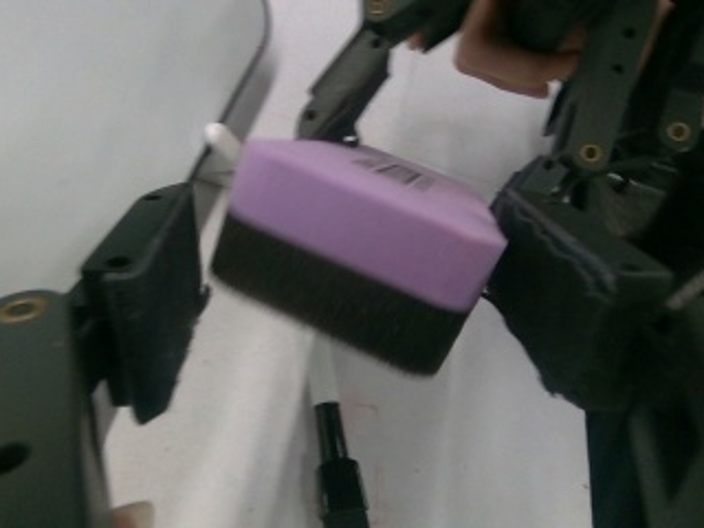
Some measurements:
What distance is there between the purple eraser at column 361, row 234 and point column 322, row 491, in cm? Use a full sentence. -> Between the purple eraser at column 361, row 234 and point column 322, row 491, the distance is 11.0 cm.
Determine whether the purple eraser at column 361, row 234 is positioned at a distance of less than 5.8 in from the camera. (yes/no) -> Yes.
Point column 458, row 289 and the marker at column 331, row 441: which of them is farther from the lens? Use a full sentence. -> Between the marker at column 331, row 441 and point column 458, row 289, the one that lies farther from the camera is the marker at column 331, row 441.
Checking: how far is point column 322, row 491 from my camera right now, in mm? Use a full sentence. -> From where the picture was taken, point column 322, row 491 is about 165 mm away.
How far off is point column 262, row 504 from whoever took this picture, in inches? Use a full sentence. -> The range from the camera to point column 262, row 504 is 6.6 in.
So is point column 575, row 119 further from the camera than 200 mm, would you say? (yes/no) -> No.
